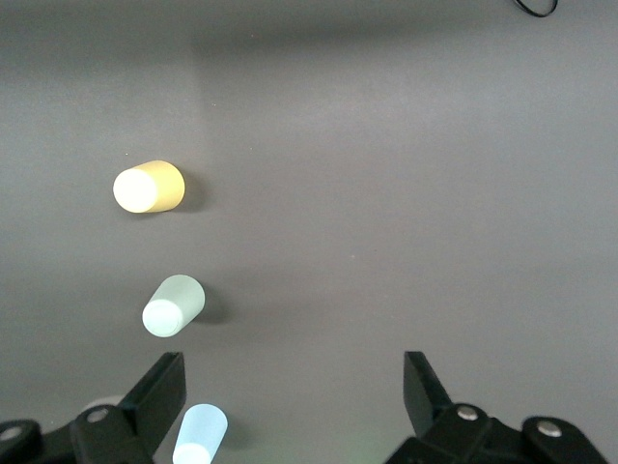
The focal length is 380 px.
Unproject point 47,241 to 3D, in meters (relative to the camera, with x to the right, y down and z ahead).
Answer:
(-0.406, 0.012, 0.570)

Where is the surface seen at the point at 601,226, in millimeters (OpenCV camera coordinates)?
(463, -11, 591)

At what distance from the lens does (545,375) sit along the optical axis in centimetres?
64.1

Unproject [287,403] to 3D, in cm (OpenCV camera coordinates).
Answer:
(-4.1, 29.1, 63.6)

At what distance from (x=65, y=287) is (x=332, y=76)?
52.4cm

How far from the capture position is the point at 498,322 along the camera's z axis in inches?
24.36

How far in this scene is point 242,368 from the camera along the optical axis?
62.1 centimetres

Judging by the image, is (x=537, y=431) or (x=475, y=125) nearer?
(x=537, y=431)

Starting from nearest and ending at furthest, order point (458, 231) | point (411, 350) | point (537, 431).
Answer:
1. point (537, 431)
2. point (458, 231)
3. point (411, 350)

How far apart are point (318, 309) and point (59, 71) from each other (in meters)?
0.516

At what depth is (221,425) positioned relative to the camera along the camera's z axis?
0.624 metres

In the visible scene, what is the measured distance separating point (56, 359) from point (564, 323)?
33.31 inches

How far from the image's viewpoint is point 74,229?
568 millimetres

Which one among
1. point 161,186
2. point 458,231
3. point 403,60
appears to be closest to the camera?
point 161,186

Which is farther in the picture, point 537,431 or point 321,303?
point 321,303

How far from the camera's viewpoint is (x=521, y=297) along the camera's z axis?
611mm

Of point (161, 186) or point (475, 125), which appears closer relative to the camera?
point (161, 186)

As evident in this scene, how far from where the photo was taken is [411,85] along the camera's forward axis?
1.775ft

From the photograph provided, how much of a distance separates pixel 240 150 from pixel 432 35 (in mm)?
320

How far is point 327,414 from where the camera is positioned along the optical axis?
64.3 centimetres

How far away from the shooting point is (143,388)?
0.121 metres

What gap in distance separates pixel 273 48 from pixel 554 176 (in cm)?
46.6

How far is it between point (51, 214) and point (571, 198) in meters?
0.803
